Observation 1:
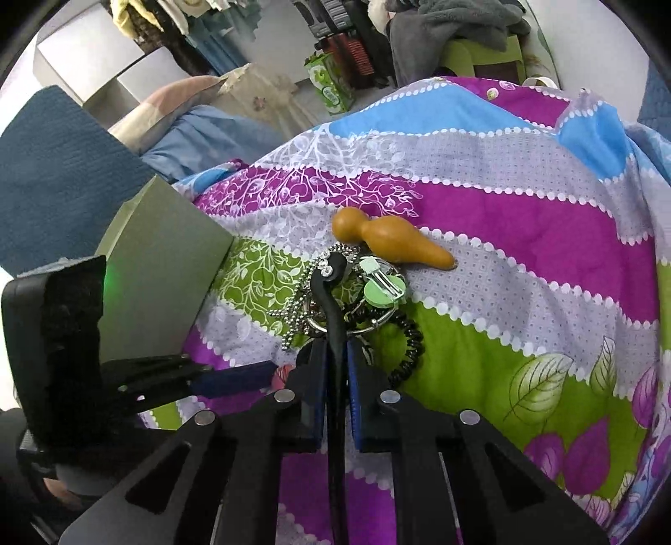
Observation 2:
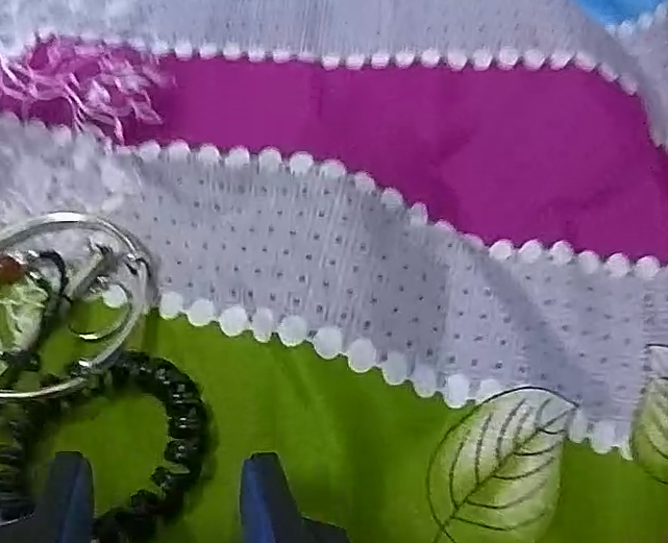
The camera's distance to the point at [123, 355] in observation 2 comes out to 152 millimetres.
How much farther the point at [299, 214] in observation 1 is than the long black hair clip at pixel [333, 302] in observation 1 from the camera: 68 millimetres.
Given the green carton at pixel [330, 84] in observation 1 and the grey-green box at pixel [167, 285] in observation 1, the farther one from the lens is the green carton.
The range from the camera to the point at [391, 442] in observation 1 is 66 millimetres.
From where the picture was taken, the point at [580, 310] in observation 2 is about 162 millimetres away.
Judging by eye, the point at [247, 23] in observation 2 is 219 millimetres from the camera.
